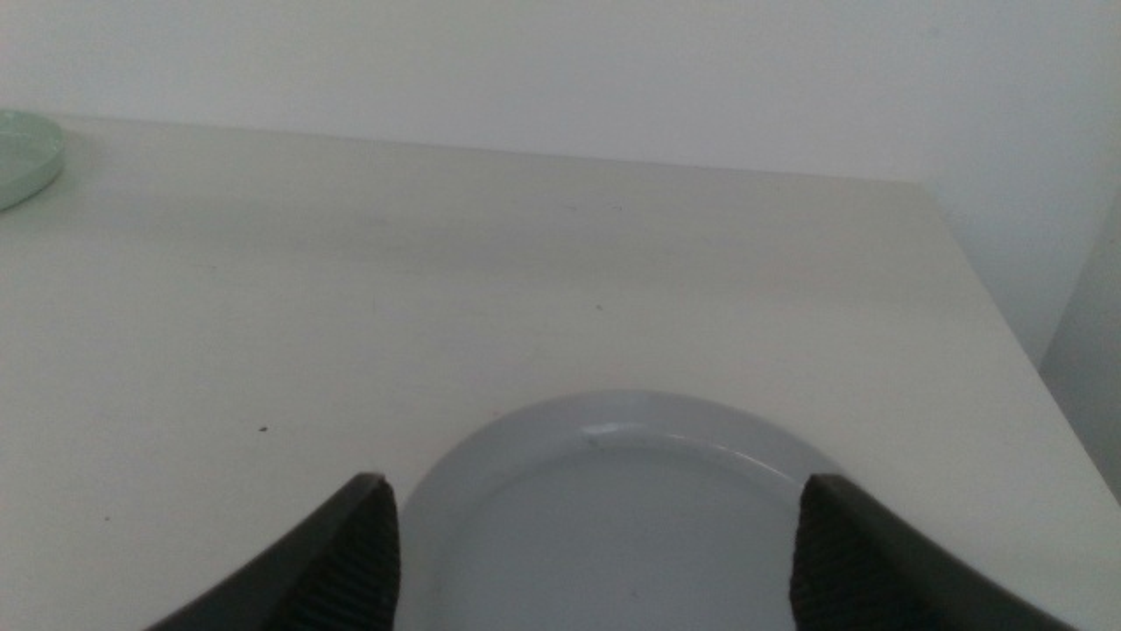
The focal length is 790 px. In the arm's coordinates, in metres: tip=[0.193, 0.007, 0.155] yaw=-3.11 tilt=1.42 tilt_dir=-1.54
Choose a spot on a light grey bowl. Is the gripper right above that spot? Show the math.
Light grey bowl: at (633, 509)
Where the gripper would land: below the picture
Gap right in the picture ≈ 0.022 m
Gap up in the picture ≈ 0.147 m
Picture right, in the arm's axes = (cos(yaw), sin(yaw)) = (cos(-3.11), sin(-3.11)) = (-1.000, -0.032)
Picture up, in the arm's axes = (-sin(yaw), cos(yaw)) = (0.032, -1.000)
Move = gap right × picture right + gap up × picture up = 0.022 × (-1.000, -0.032) + 0.147 × (0.032, -1.000) = (-0.017, -0.148) m
Target = tip + move = (0.193, 0.007) + (-0.017, -0.148) = (0.176, -0.141) m
Distance to move = √((-0.017)² + (-0.148)²) = 0.149 m
Lined up (within 0.02 m)? 0.149 ≥ 0.02, so no
